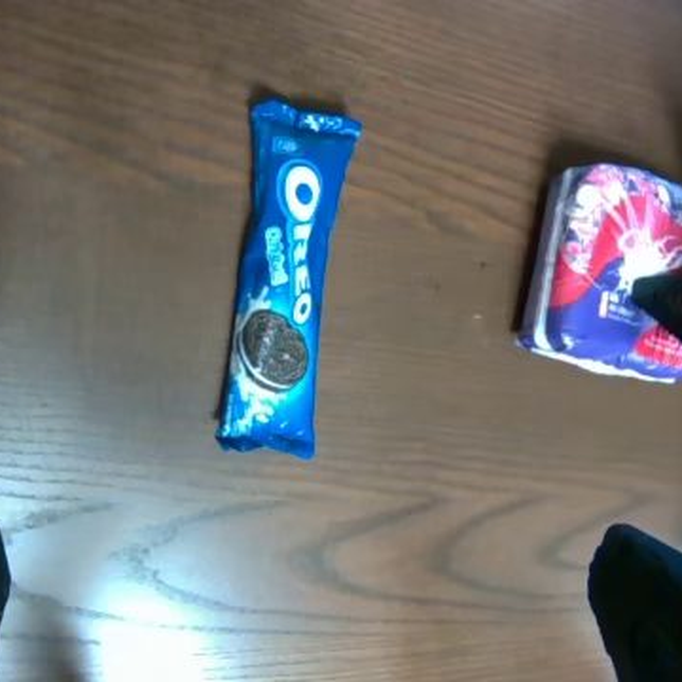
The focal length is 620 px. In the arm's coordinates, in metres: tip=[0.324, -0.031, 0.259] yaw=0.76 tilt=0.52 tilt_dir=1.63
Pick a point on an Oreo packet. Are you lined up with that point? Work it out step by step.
Oreo packet: pixel (304, 141)
Going straight down, the gripper lands at: (128, 369)
Offset right in the picture ~ 0.093 m
Offset up in the picture ~ 0.128 m
Picture right, in the arm's axes = (cos(yaw), sin(yaw)) = (cos(0.76), sin(0.76)) = (0.725, 0.689)
Picture up, in the arm's axes = (-sin(yaw), cos(yaw)) = (-0.689, 0.725)
Move = offset right * picture right + offset up * picture up = 0.093 * (0.725, 0.689) + 0.128 * (-0.689, 0.725) = (-0.021, 0.157) m
Goal = tip + move = (0.324, -0.031) + (-0.021, 0.157) = (0.303, 0.126) m
Distance to move = sqrt((-0.021)**2 + 0.157**2) = 0.158 m
Lined up (within 0.02 m)? 0.158 >= 0.02, so no
